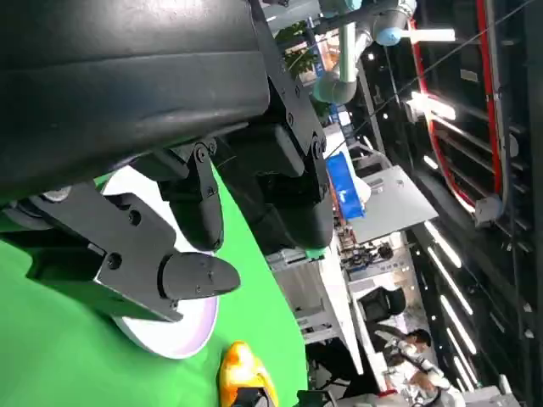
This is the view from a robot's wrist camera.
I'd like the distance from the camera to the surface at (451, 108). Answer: 4794 mm
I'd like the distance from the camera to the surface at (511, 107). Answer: 3568 mm
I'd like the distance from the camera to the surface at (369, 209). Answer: 1538 mm
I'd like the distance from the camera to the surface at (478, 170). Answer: 4794 mm
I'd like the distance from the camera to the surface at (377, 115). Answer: 5790 mm
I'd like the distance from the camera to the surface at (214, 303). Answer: 383 mm
